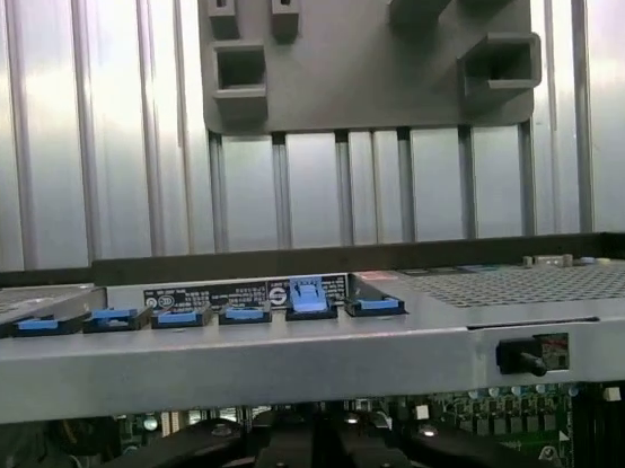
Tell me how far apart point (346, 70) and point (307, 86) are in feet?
0.087

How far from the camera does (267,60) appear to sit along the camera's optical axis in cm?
27.4

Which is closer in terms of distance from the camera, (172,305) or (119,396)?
(119,396)

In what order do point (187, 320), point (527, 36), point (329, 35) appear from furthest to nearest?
point (329, 35) > point (527, 36) > point (187, 320)

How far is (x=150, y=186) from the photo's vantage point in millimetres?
270

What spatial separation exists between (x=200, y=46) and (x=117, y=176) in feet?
0.308

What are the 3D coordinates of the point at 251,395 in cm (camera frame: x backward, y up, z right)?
(-11.0, -4.1, -1.5)

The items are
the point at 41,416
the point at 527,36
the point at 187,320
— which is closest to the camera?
the point at 41,416

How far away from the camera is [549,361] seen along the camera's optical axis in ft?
0.387

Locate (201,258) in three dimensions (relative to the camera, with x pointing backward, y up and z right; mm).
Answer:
(-261, -15, -66)

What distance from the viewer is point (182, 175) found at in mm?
272

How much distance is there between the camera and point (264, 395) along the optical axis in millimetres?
110

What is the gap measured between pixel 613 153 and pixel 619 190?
2.4cm

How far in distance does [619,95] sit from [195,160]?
0.916ft

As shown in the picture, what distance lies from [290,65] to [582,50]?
0.192 metres

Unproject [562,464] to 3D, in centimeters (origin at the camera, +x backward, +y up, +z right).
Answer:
(-27.5, -14.2, 15.4)

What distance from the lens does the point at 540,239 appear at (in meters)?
0.275

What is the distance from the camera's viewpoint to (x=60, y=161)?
10.39 inches

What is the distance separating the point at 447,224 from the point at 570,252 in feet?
0.245

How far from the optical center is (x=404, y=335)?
0.114m

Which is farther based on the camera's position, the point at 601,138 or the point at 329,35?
the point at 601,138

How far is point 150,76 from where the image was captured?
0.271m
